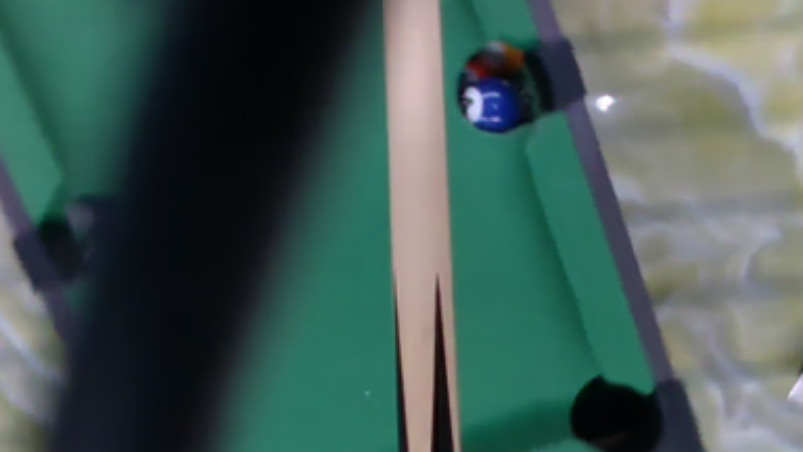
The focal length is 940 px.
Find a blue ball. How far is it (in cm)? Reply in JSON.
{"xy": [490, 99], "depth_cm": 39.4}
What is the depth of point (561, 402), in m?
0.41
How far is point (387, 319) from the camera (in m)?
0.41
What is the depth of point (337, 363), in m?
0.41
